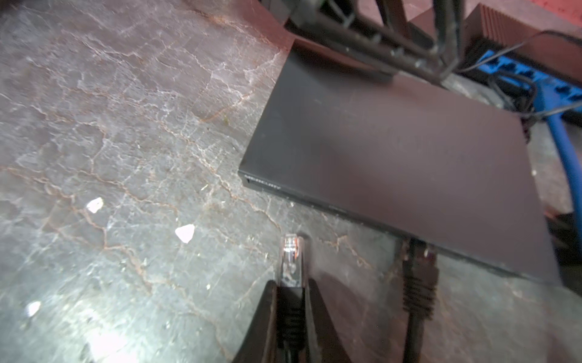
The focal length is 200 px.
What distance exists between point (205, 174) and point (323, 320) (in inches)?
3.62

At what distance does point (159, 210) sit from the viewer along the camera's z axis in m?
0.11

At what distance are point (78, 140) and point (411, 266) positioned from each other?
0.19m

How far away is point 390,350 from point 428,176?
83mm

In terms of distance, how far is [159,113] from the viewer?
0.13 m

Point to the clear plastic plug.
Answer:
(291, 259)

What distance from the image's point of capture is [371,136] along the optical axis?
0.12 m

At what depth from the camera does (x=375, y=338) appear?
9.9cm

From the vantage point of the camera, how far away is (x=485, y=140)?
0.13 meters

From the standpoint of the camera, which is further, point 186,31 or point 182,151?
point 186,31

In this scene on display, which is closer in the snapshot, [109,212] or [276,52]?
[109,212]

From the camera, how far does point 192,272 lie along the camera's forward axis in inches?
3.95

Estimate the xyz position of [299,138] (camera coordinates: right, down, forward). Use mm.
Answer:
(6, -18, 108)

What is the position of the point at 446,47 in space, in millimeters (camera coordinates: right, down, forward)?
(73, -55, 94)

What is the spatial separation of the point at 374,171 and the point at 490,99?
16.5 cm

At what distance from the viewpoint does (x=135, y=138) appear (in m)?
0.12

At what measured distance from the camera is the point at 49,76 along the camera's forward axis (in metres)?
0.13

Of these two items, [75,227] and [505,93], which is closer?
[75,227]
